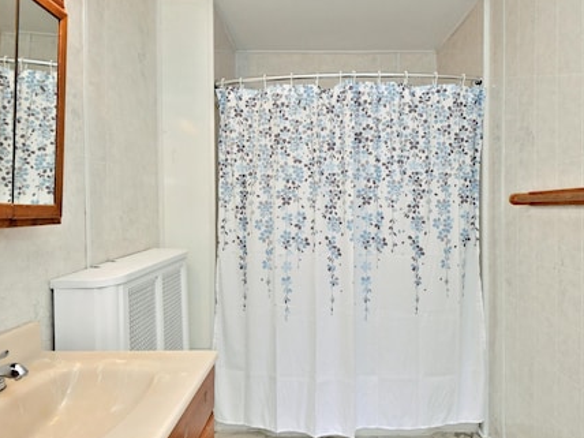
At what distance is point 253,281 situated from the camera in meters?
2.46

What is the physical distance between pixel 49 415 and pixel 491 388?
209cm

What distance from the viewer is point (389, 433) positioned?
8.32ft

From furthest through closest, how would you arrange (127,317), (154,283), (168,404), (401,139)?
1. (401,139)
2. (154,283)
3. (127,317)
4. (168,404)

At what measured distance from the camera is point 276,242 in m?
2.41

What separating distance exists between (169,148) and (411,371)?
1.75 meters

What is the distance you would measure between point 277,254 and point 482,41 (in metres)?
1.59

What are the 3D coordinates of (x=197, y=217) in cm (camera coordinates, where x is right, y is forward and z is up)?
(-51, 251, 1)

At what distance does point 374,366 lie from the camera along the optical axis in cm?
244

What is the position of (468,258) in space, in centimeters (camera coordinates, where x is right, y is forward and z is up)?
(93, 243, -21)

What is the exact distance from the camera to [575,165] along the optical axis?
1.64 m

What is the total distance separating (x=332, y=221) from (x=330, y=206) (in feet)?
0.25

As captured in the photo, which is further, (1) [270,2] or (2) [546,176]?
(1) [270,2]

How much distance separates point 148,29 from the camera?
93.7 inches

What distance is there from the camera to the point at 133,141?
215cm

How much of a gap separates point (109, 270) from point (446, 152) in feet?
5.53

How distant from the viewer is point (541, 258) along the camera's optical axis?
1.90 meters

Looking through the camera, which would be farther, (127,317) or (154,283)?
(154,283)

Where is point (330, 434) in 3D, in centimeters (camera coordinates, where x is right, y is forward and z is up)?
(20, 243, -112)

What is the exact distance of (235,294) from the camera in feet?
8.17

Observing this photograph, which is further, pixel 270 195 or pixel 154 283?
pixel 270 195

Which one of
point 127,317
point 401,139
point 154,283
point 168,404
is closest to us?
point 168,404

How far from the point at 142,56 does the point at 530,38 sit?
1.79m
